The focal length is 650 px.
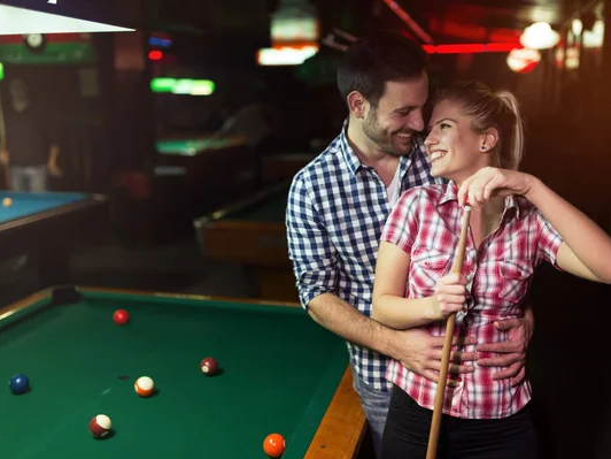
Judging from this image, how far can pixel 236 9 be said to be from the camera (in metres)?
7.40

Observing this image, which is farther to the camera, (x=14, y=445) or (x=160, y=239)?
(x=160, y=239)

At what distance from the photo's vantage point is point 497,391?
140cm

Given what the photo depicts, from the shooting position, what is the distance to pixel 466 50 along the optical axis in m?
7.84

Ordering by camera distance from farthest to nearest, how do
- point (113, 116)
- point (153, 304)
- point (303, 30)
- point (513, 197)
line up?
1. point (303, 30)
2. point (113, 116)
3. point (153, 304)
4. point (513, 197)

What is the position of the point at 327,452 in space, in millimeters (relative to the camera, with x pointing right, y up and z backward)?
(49, -491, -1443)

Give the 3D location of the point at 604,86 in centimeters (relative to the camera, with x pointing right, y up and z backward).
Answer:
(257, 122, -565)

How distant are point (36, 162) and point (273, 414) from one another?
484cm

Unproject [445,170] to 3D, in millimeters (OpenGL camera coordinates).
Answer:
(303, 127, -1424)

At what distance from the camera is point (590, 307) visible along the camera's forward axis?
4.56 meters

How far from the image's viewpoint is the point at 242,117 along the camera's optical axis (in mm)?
8518

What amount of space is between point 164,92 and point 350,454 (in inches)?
366

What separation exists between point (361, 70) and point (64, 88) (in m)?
6.67

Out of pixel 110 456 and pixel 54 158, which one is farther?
pixel 54 158

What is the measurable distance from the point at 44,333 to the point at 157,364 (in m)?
0.55

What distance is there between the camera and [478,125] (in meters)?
1.38

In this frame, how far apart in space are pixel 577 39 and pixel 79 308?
666 cm

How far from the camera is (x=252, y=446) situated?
1.55m

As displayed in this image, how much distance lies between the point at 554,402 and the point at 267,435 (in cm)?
217

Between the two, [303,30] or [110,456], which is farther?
[303,30]

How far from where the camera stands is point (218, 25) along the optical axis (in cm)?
710

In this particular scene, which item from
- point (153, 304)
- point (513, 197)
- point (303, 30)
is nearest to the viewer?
point (513, 197)

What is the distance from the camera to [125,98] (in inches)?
245
